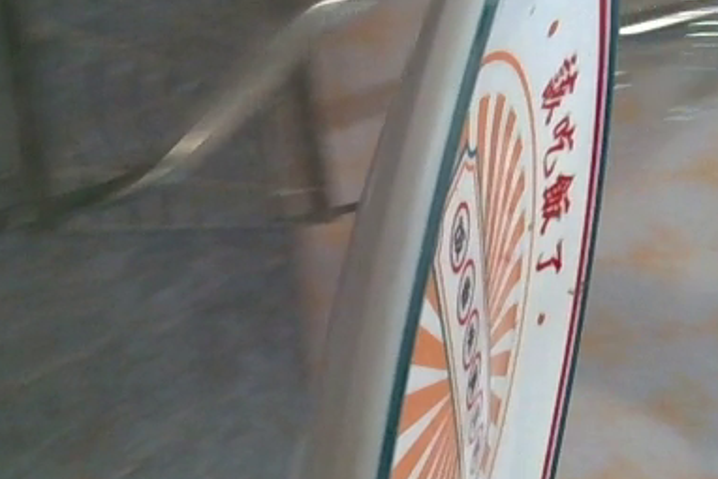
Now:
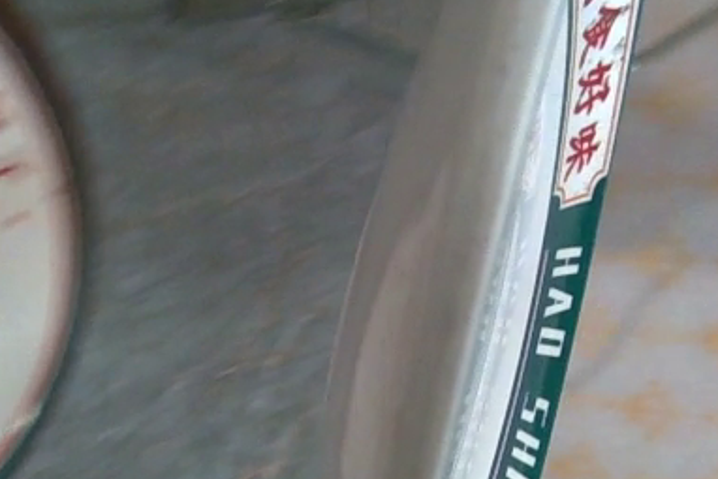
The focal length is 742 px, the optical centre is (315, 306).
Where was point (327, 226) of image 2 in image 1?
[134, 384]
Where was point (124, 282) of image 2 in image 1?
out of view
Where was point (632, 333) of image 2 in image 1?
hidden
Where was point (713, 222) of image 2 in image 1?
hidden
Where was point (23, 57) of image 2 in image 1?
out of view
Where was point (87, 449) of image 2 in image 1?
out of view
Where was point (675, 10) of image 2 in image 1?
hidden
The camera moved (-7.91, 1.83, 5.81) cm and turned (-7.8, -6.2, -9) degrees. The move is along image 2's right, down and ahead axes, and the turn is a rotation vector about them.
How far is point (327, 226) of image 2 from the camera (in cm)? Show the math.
Same point in image 1: (134, 384)
Lens distortion: small
Corrected for the turn = (134, 384) rotated by (7.8, 6.2, 9) degrees = (216, 260)
Parallax in x = 216 - 327 = -111 px
Pixels from centre = 216 - 315 = -99 px
Depth = (focal length * move right - pixels from centre * move ahead) / parallax = (742 * (-7.91) - (-99) * 5.81) / (-111) = (-5869.22 - (-575.19)) / (-111) = -5294.03 / (-111) = 47.7 cm
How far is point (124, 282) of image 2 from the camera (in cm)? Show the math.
Same point in image 1: out of view, so can't triangulate
Estimated depth ≈ 32.3 cm
